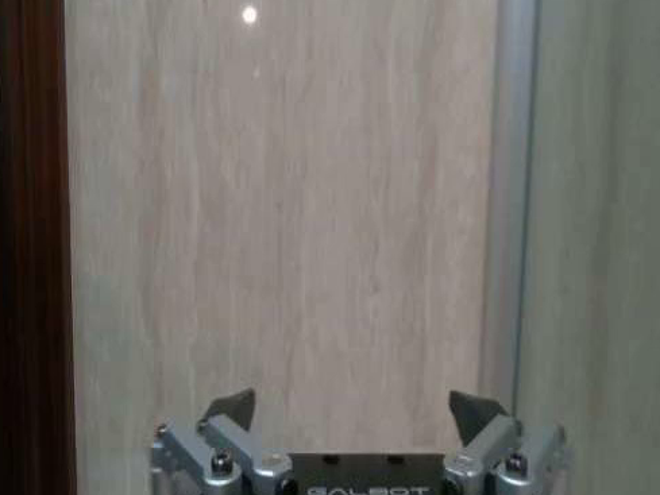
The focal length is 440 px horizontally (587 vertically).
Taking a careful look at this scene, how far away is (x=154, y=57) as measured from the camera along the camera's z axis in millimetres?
521

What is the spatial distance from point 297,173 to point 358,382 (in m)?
0.217

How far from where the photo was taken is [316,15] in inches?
21.44

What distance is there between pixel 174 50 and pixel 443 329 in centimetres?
42.7

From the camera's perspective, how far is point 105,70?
514 millimetres

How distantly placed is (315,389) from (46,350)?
12.39 inches

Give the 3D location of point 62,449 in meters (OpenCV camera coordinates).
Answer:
(-0.309, 0.176, 0.504)

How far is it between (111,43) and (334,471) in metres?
0.506

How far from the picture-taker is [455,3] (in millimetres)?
568

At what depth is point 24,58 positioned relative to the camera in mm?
485

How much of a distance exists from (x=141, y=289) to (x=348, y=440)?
300 millimetres

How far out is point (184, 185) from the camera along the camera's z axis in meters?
0.532

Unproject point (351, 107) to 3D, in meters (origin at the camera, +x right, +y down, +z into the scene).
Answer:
(0.028, -0.132, 0.556)

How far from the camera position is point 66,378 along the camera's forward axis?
50.3cm

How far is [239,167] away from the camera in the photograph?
0.540 m

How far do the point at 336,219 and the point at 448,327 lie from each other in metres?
0.186

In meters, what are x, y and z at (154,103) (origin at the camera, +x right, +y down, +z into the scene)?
(-0.207, -0.128, 0.523)

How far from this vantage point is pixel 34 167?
0.490 meters
